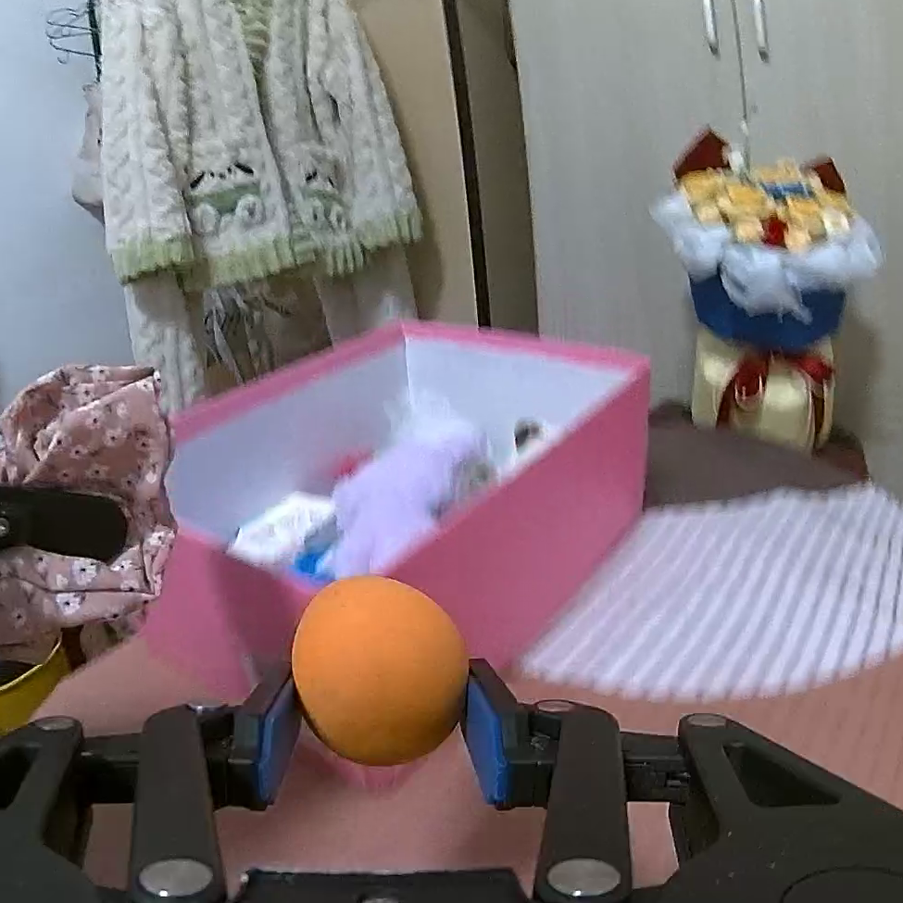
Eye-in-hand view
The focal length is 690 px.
Calculate the distance from the box at 515,552 to the floral cloth at 88,426. I need it in centimeters. Just the number.
19.8
Which of the orange ball at 376,652 and the floral cloth at 88,426 is the camera farther from?
floral cloth
Quick check: width of the orange ball at 376,652 in centimeters? Just the number.
3.3
